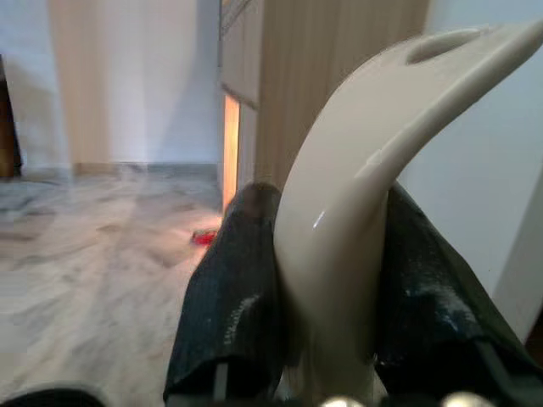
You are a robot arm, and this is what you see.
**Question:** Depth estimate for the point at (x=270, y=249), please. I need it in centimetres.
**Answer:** Around 6.3 cm.

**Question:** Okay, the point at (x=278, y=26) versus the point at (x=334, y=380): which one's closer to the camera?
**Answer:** The point at (x=334, y=380) sits closer.

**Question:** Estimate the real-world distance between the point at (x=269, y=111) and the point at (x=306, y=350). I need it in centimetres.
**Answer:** It's about 87.0 cm.

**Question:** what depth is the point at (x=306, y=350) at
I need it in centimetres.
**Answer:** I'd estimate 6.2 cm.

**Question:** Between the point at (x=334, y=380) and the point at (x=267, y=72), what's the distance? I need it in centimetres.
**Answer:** Estimated: 86.7 cm.

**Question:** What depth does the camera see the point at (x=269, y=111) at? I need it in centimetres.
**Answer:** Around 89.4 cm.

